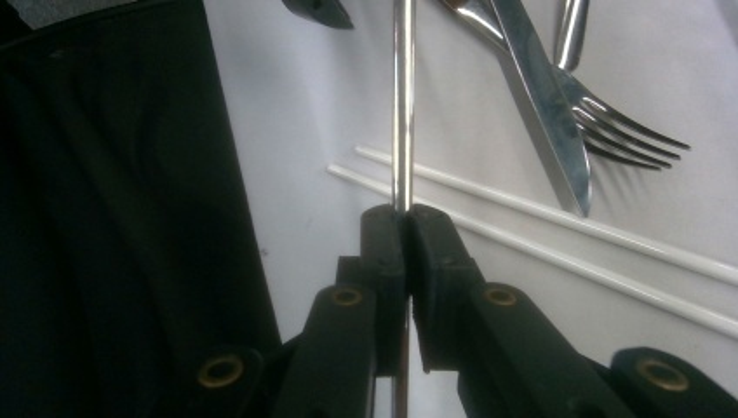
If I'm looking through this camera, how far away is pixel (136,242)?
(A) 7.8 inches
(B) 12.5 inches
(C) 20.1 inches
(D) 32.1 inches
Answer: A
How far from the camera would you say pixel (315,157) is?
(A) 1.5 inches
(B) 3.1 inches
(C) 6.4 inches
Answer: C
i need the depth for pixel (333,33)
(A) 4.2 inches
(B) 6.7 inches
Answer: B
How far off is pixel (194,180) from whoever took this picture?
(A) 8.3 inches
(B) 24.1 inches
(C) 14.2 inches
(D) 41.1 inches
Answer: A
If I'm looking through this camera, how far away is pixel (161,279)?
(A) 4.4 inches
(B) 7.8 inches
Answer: B
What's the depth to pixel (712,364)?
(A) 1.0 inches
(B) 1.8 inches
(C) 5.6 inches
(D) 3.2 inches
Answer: C
